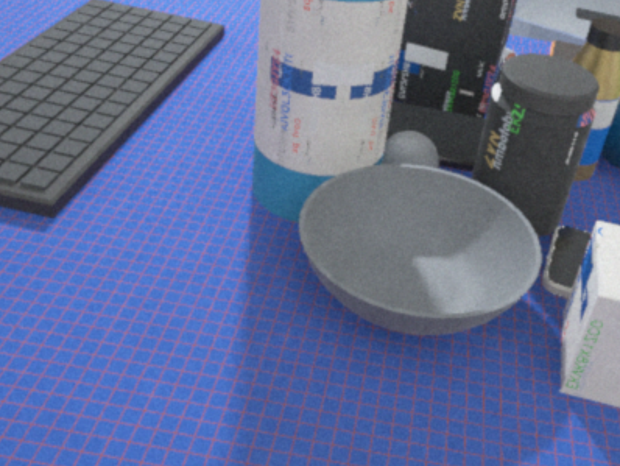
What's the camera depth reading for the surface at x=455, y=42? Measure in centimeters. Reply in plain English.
The z-distance from the camera to the surface at x=455, y=42 is 60.1 centimetres.
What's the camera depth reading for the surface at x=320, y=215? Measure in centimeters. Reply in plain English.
The z-distance from the camera to the surface at x=320, y=215 is 46.1 centimetres.
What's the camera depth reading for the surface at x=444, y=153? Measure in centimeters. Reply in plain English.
The z-distance from the camera to the surface at x=444, y=153 is 57.5 centimetres.
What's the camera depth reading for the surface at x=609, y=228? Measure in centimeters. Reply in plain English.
The z-distance from the camera to the surface at x=609, y=228 is 40.5 centimetres.
